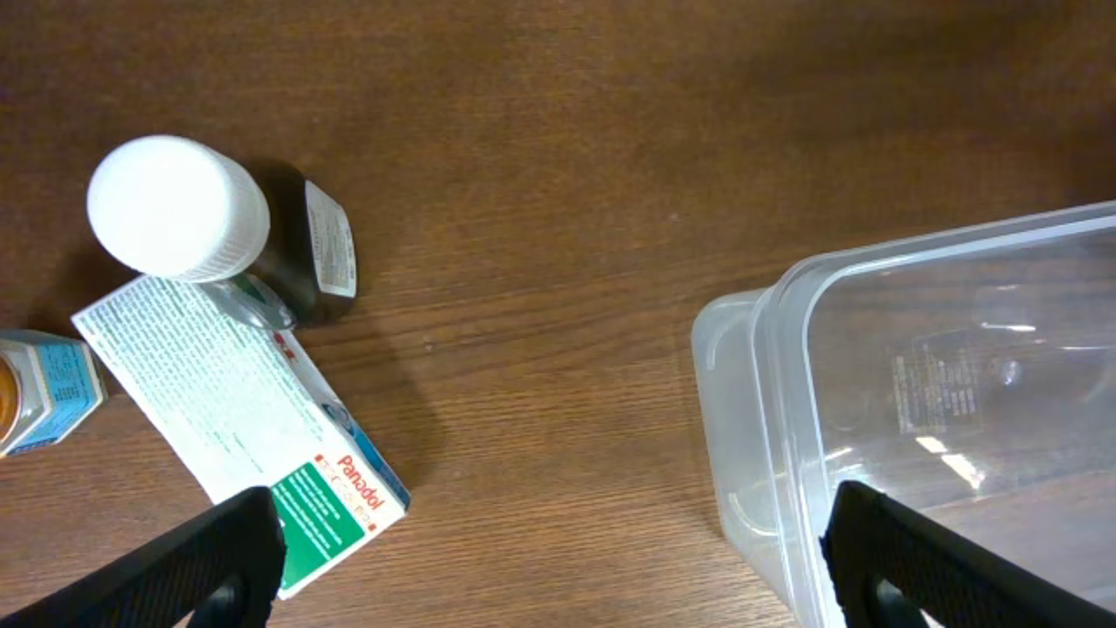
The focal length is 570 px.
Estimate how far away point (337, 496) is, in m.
0.20
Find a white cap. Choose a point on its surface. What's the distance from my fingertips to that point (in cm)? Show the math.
Where the fingertips would meet: pixel (554, 516), depth ≈ 9.5 cm
White cap: pixel (180, 217), depth ≈ 11.8 cm
Forward = object depth - fingertip depth = 11.8 - 9.5 = 2.3 cm
Right of the fingertips ≈ -7.9 cm
Down from the fingertips ≈ -5.4 cm
Distance = √(forward² + right² + down²) = √(2.3² + (-7.9)² + (-5.4)²) = 9.8 cm
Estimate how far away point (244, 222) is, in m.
0.12
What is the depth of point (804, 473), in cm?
14.5
